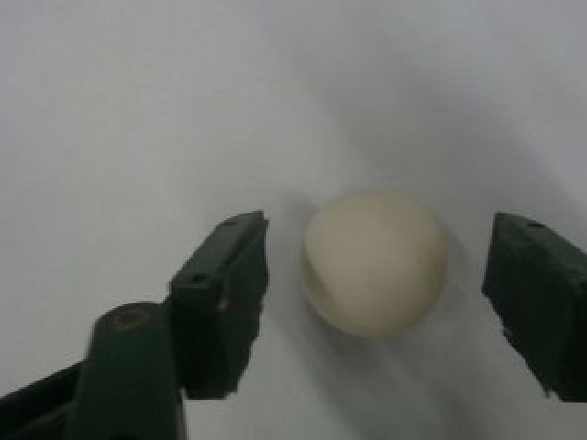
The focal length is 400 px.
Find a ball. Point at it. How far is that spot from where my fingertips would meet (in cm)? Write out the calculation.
Where the fingertips would meet: at (368, 242), depth ≈ 11.2 cm
Ball: at (373, 253), depth ≈ 9.4 cm
Forward = object depth − fingertip depth = 9.4 − 11.2 = -1.8 cm
Right of the fingertips ≈ 0.0 cm
Down from the fingertips ≈ 0.2 cm
Straight-line distance = √(forward² + right² + down²) = √((-1.8)² + 0.0² + 0.2²) = 1.8 cm
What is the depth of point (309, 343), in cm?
12.7
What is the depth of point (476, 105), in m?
0.14
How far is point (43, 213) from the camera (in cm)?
13.2
